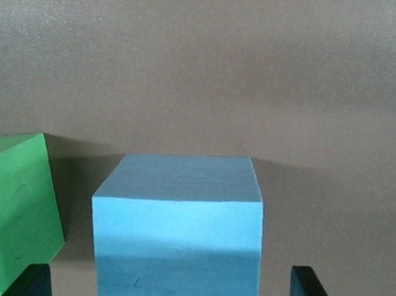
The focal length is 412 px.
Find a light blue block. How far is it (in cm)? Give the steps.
Pixel: (177, 246)
Opposite edges: (94, 250), (261, 254)
Size in the image = sqrt((261 - 94)**2 + (254 - 250)**2) = 167 px
True size ~ 6.0 cm
Distance = focal length * true size / size in the image = 412 * 6.0 / 167 = 14.8 cm
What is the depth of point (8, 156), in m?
0.17
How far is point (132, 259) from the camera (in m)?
0.15
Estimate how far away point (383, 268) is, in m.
0.21
